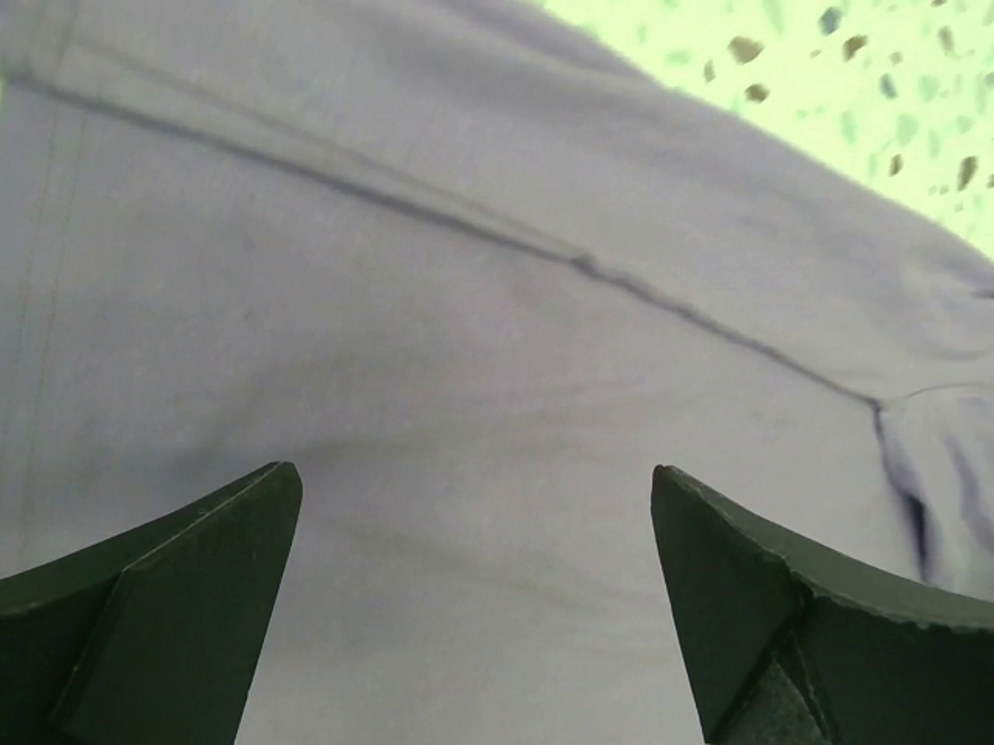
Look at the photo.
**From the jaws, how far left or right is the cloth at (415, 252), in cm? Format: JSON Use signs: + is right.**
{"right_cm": -2.4}

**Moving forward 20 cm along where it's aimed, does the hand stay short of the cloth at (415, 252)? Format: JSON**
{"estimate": false}

